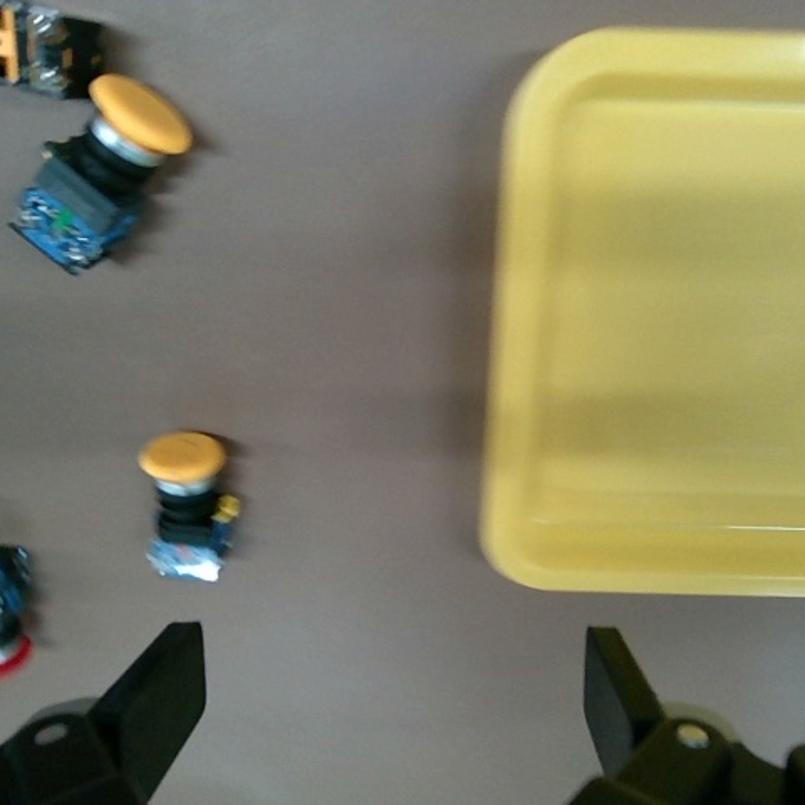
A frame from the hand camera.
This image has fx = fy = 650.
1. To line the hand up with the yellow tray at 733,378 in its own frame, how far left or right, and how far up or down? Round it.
15 centimeters to the right; 5 centimeters up
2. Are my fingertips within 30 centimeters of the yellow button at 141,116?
Yes
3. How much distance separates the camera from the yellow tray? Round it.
Approx. 32 centimeters
